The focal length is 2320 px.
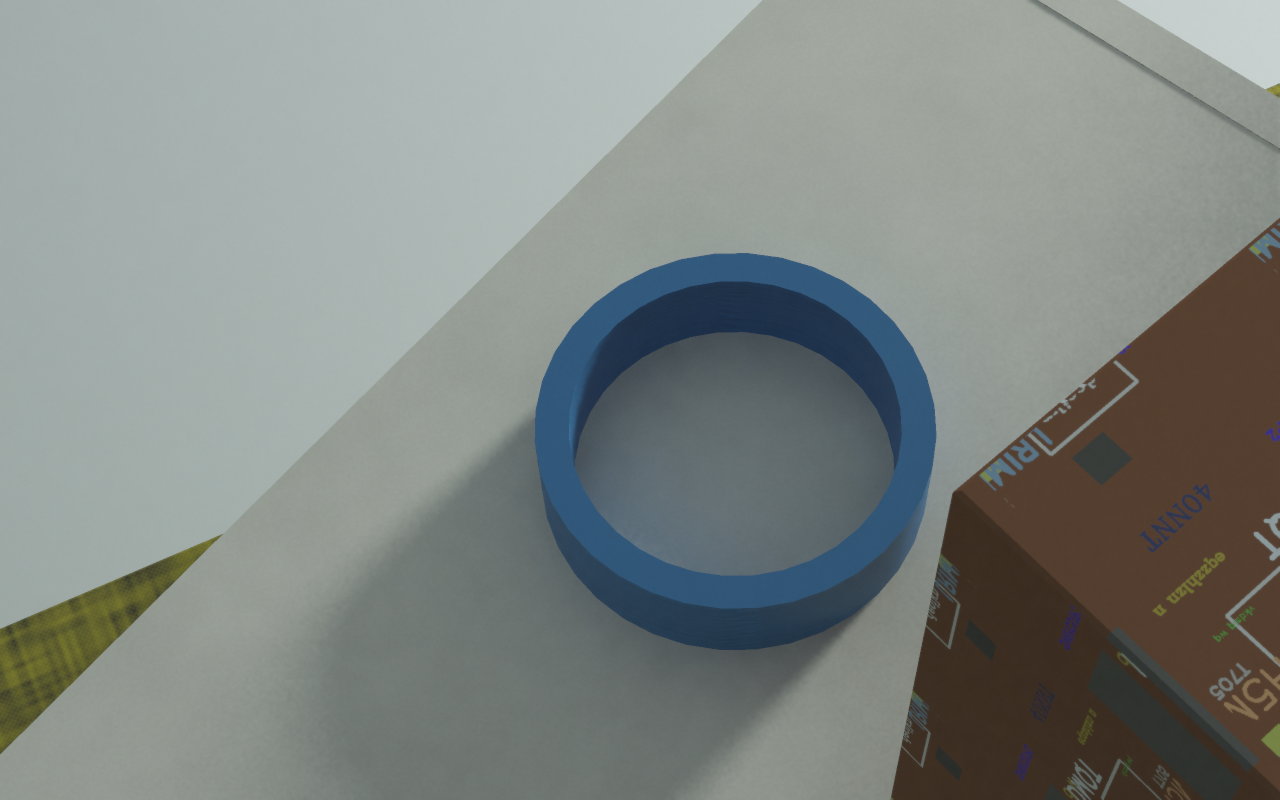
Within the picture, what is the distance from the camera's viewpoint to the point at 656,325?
0.56 m

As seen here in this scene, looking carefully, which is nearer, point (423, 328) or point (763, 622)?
point (763, 622)

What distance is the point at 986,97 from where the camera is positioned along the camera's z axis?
59.9 centimetres

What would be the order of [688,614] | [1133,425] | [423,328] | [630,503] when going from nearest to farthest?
1. [1133,425]
2. [688,614]
3. [630,503]
4. [423,328]

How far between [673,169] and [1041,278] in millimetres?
97

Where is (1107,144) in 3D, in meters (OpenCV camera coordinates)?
(0.119, -0.065, 0.591)

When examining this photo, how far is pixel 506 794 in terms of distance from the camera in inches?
20.23

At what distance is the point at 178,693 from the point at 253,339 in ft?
4.17

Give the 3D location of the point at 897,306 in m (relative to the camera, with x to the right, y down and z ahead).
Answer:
(0.063, -0.023, 0.570)

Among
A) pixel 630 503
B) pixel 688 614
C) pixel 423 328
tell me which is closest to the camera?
pixel 688 614

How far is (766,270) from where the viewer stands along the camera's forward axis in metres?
0.55

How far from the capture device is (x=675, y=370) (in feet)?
1.85

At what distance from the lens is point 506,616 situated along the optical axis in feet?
1.75

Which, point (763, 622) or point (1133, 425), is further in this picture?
point (763, 622)

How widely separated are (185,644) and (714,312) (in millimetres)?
147

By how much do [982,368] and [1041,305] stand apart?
2.3cm

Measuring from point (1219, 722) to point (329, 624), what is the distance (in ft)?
0.90

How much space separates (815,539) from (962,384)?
0.06 metres

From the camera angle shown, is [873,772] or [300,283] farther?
[300,283]

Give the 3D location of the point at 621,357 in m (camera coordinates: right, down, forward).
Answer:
(-0.004, -0.010, 0.557)

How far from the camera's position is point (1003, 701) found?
354mm

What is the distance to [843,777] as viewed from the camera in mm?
513

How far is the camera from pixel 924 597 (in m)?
0.53
